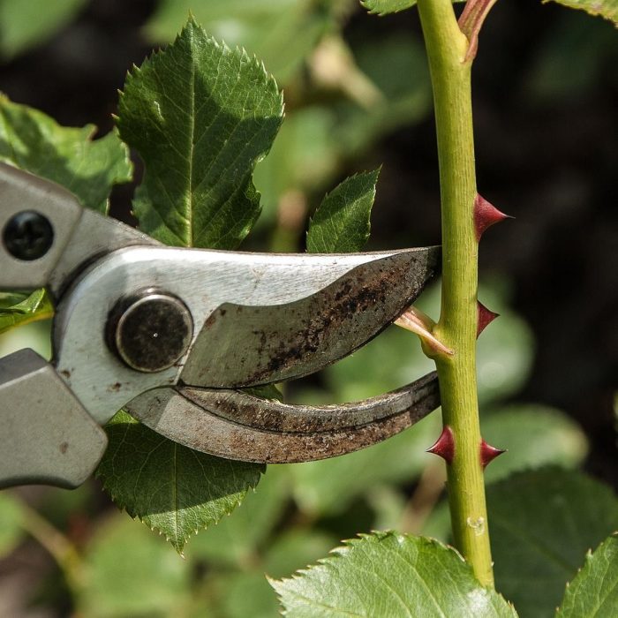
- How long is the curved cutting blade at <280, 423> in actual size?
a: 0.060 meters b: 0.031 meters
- a
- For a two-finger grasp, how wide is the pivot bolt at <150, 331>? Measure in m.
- 0.016 meters
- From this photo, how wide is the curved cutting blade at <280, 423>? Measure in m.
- 0.012 meters
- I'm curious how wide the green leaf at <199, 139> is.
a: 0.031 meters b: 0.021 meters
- a
